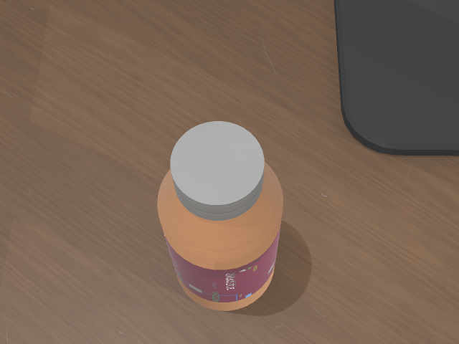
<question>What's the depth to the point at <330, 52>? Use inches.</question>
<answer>13.7 in</answer>
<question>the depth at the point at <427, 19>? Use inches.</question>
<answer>13.5 in</answer>
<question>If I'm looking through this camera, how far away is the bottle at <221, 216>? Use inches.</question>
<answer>8.2 in</answer>
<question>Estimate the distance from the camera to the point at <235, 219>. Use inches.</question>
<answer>8.4 in</answer>
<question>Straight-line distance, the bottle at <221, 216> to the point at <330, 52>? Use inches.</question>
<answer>6.7 in</answer>
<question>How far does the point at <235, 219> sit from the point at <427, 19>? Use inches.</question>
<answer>7.6 in</answer>
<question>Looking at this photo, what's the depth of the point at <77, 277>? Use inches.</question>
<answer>11.7 in</answer>
